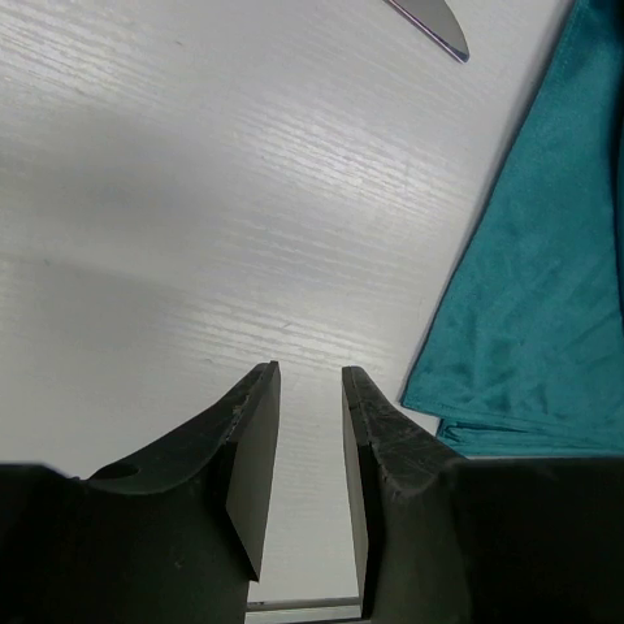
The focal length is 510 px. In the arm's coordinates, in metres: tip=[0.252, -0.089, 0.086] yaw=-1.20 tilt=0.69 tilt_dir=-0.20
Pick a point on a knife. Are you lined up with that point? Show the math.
Knife: pixel (430, 22)
Spot straight below the gripper: (239, 302)
Error right in the picture ≈ 0.089 m
Error up in the picture ≈ 0.113 m
Picture right, in the arm's axes = (cos(yaw), sin(yaw)) = (cos(-1.20), sin(-1.20)) = (0.362, -0.932)
Picture up, in the arm's axes = (-sin(yaw), cos(yaw)) = (0.932, 0.362)
Move = error right * picture right + error up * picture up = 0.089 * (0.362, -0.932) + 0.113 * (0.932, 0.362) = (0.138, -0.042) m
Goal = tip + move = (0.252, -0.089) + (0.138, -0.042) = (0.390, -0.131) m
Length of the move = sqrt(0.138^2 + (-0.042)^2) = 0.144 m
Lined up (within 0.02 m)? 0.144 >= 0.02, so no
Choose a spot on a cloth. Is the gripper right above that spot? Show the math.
Cloth: pixel (592, 293)
Spot straight below the gripper: (239, 302)
Error right in the picture ≈ 0.217 m
Error up in the picture ≈ -0.022 m
Picture right, in the arm's axes = (cos(yaw), sin(yaw)) = (cos(-1.20), sin(-1.20)) = (0.362, -0.932)
Picture up, in the arm's axes = (-sin(yaw), cos(yaw)) = (0.932, 0.362)
Move = error right * picture right + error up * picture up = 0.217 * (0.362, -0.932) + (-0.022) * (0.932, 0.362) = (0.058, -0.210) m
Goal = tip + move = (0.252, -0.089) + (0.058, -0.210) = (0.310, -0.299) m
Length of the move = sqrt(0.058^2 + (-0.210)^2) = 0.218 m
Lined up (within 0.02 m)? 0.218 >= 0.02, so no
